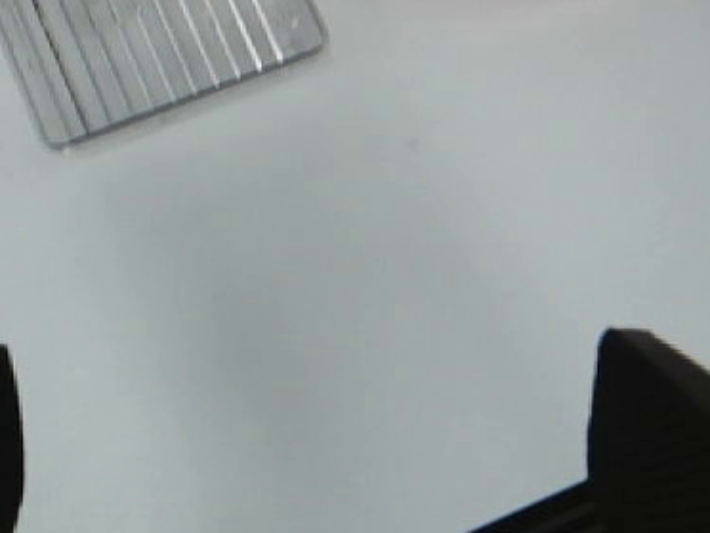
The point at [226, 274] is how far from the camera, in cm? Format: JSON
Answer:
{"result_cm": 43.9}
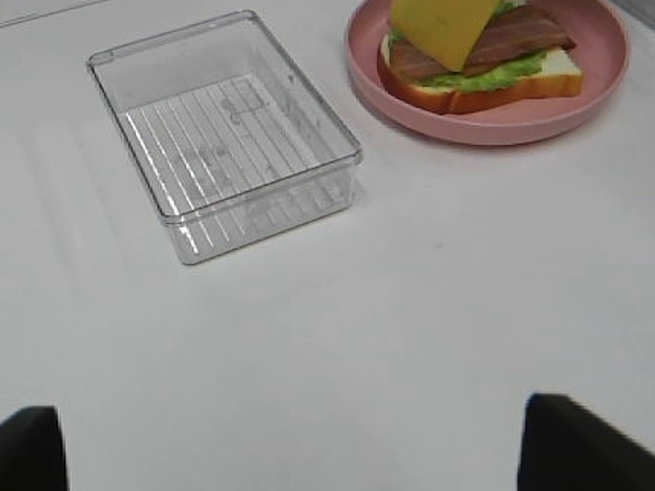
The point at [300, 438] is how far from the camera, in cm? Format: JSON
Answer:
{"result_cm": 39.1}
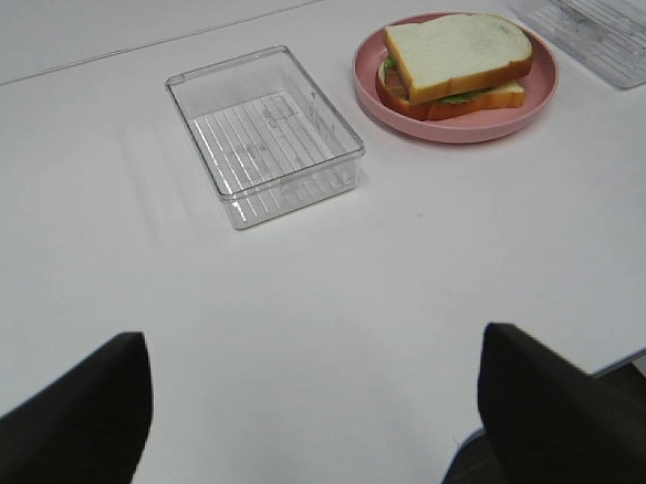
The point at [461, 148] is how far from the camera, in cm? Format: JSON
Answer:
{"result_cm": 53.1}
